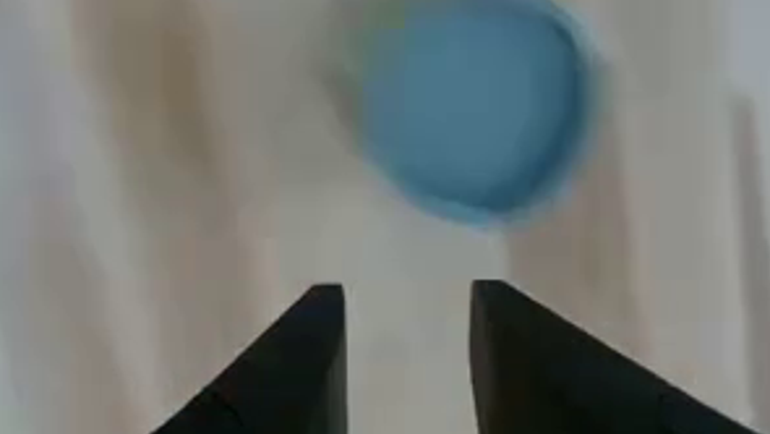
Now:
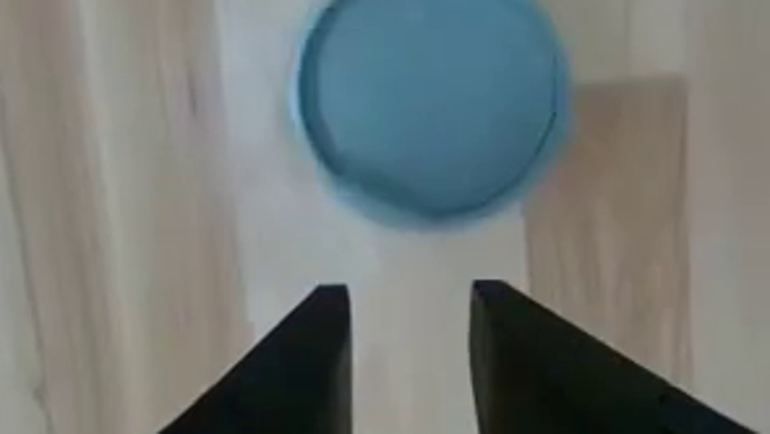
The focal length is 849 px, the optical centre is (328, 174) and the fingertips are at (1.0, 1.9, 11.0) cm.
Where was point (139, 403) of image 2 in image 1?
[148, 391]
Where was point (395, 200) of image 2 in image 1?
[442, 195]
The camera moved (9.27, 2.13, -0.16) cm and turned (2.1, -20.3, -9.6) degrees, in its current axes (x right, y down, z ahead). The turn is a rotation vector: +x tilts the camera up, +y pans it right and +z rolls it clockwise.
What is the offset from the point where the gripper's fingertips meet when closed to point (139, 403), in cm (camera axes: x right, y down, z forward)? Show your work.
Same point in image 1: (148, 391)
Lens distortion: small
Without the rotation = (148, 391) rotated by (-2.1, 20.3, 9.6) degrees = (415, 413)
Parallax in x = 415 - 139 = 276 px
Pixels from centre = 415 - 328 = 87 px
Depth = (focal length · move right - pixels from centre · move ahead) / parallax = (849 · 9.27 - 87 · (-0.16)) / 276 = (7870.23 - (-13.92)) / 276 = 7884.15 / 276 = 28.6 cm
Right of the camera = (x - centre x) · depth / focal length = (139 - 328) · 28.6 / 849 = -6.4 cm
Down from the camera = (y - centre y) · depth / focal length = (403 - 174) · 28.6 / 849 = 7.7 cm
Offset = (right, down, depth) - fingertips = (-6.4, 7.7, 28.6) - (1.0, 1.9, 11.0) = (-7.4, 5.8, 17.6) cm
Would the fingertips close on that exact spot? no
